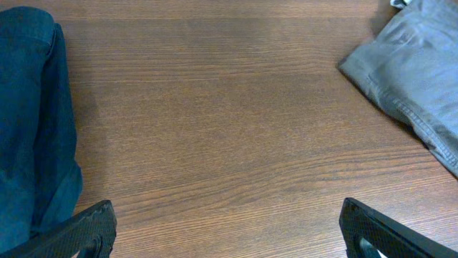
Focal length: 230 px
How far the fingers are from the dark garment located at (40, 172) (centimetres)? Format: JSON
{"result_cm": 22.0}
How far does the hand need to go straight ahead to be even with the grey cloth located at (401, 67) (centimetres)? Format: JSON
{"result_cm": 29.9}
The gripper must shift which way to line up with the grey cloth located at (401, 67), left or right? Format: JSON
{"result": "right"}
